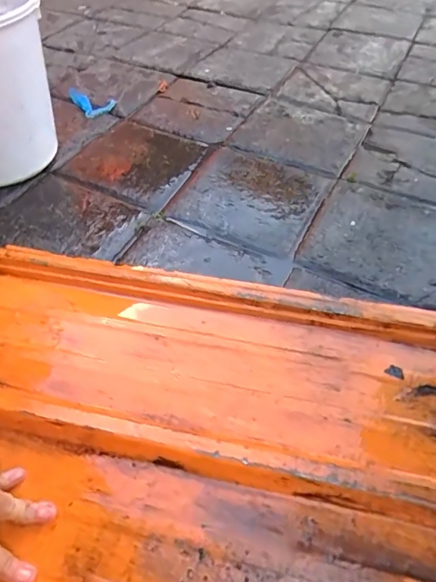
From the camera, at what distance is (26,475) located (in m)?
0.42

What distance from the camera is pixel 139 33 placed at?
1249 millimetres

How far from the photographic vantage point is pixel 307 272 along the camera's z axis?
62.3 centimetres

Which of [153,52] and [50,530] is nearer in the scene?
[50,530]

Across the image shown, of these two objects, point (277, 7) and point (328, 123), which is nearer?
point (328, 123)

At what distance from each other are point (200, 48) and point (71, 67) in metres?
0.34

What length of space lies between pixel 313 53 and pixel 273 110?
35.4cm

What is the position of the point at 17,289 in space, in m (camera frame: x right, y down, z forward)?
(-0.251, -0.003, 0.569)

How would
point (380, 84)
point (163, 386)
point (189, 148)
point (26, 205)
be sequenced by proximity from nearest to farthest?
point (163, 386) < point (26, 205) < point (189, 148) < point (380, 84)

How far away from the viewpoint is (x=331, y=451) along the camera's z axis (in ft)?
1.48

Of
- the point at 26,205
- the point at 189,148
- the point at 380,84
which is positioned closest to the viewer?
the point at 26,205

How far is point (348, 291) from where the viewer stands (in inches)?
23.81

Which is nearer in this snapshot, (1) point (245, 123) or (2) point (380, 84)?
(1) point (245, 123)

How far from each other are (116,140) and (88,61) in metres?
0.37

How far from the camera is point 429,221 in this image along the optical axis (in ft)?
2.31

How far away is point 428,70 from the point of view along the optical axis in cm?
108.6

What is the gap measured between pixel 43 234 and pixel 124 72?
574mm

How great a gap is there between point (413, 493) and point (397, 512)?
2.2 cm

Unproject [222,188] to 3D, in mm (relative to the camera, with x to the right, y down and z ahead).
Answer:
(7, -166, 738)

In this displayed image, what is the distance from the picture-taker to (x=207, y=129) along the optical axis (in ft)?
2.82

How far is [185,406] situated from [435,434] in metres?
0.24

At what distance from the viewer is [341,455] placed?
45.0cm

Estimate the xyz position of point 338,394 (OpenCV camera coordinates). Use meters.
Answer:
(0.120, 0.102, 0.491)
